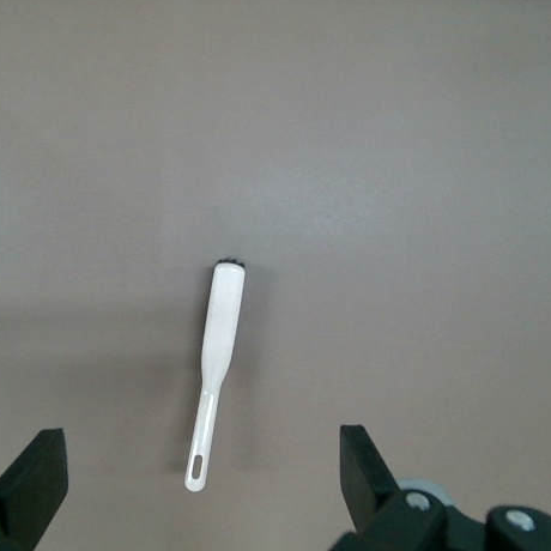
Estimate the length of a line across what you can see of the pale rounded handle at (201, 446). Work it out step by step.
Real size ≈ 12.5 cm
Edges: (193, 490), (211, 393)
Size in pixels = sqrt((211 - 193)^2 + (490 - 393)^2) = 99 px
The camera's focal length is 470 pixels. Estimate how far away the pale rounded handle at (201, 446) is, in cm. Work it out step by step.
Depth = focal length * real size / size in pixels = 470 * 12.5 / 99 = 59.3 cm
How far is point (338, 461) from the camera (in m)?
0.64
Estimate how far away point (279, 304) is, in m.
0.63
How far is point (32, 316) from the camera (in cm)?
63.4
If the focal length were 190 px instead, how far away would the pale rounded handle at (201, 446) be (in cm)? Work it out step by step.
Depth = focal length * real size / size in pixels = 190 * 12.5 / 99 = 24.0 cm
